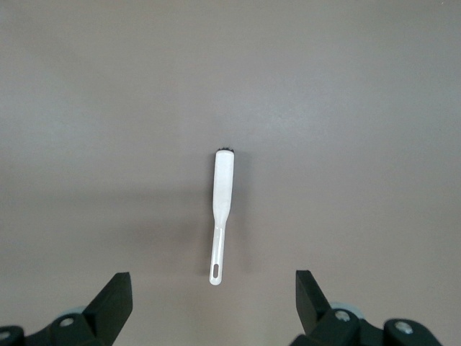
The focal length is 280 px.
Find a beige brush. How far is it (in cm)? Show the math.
Position in the image: (222, 189)
Edge pixels: (217, 285), (225, 149)
Apparent size = sqrt((225 - 217)^2 + (285 - 149)^2) = 136 px
Real size ≈ 27.7 cm
Depth = focal length * real size / apparent size = 280 * 27.7 / 136 = 57.0 cm
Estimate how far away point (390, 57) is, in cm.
60.2
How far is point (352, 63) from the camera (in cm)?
60.4
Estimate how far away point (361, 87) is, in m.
0.609
